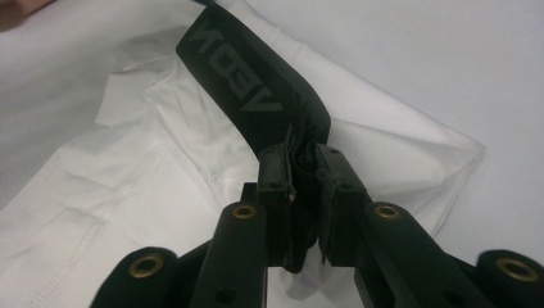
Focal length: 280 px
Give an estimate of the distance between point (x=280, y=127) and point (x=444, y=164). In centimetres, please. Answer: 10.1
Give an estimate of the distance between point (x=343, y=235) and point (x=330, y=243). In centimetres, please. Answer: 0.5
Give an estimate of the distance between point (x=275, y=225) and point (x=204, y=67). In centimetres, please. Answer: 10.7
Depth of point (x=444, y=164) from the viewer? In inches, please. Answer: 6.1
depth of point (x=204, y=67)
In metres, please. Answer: 0.152
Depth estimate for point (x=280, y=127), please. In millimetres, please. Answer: 121
